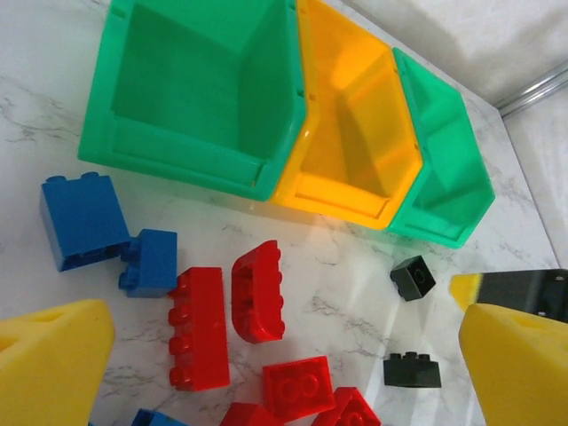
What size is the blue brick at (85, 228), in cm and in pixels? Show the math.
Physical size ≈ 4.5 cm
Opposite edges: (71, 180), (96, 261)
Size in pixels = √((96 - 71)² + (261 - 180)²) = 85 px
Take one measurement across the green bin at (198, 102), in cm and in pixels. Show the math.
Physical size ≈ 12.0 cm
Opposite edges: (97, 63), (305, 106)
Size in pixels = √((305 - 97)² + (106 - 63)²) = 212 px
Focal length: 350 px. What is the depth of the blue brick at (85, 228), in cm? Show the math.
Depth = focal length · physical size / size in pixels = 350 · 4.5 / 85 = 18.5 cm
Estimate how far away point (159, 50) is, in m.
0.276
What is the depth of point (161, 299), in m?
0.208
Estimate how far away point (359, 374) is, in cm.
27.1
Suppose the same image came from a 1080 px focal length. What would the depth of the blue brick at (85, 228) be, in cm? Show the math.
Depth = focal length · physical size / size in pixels = 1080 · 4.5 / 85 = 57.2 cm
